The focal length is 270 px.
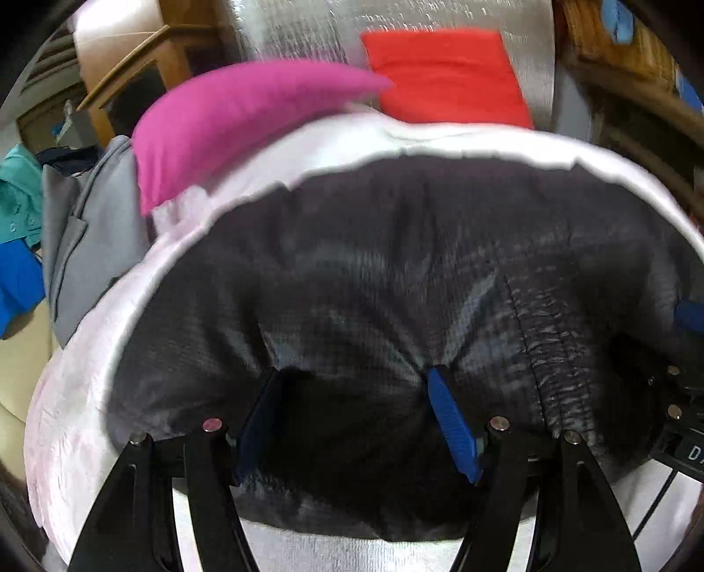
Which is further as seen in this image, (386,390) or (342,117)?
(342,117)

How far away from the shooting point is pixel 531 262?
0.134 meters

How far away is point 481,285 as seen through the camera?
5.13 inches

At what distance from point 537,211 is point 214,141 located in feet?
1.065

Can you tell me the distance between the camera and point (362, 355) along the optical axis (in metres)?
0.119

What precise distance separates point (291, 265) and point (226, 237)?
0.072 meters

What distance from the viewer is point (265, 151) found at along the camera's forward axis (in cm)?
31.4

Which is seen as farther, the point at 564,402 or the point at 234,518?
the point at 564,402

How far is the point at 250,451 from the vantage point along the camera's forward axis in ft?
0.228

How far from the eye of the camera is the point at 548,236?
0.144 metres

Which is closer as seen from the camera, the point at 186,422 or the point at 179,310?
the point at 186,422

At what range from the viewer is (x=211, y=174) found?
0.300 m

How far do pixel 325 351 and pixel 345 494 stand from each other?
0.210ft

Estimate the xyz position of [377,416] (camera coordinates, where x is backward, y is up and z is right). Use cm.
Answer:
(-10.2, -4.7, 1.0)

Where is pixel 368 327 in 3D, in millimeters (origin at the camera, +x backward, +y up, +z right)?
(-126, -12, 8)

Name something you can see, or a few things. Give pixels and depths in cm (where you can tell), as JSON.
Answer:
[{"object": "white bedcover", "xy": [88, 334]}, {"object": "red cushion", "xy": [444, 75]}, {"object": "magenta pillow", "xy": [246, 118], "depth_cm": 24.0}, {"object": "grey garment", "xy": [92, 229]}, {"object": "black dark-checked garment", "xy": [396, 273], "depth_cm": 14.5}, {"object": "silvery quilted panel", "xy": [307, 31]}]

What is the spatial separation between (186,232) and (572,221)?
446 mm

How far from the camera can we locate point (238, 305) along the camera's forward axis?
0.473 ft
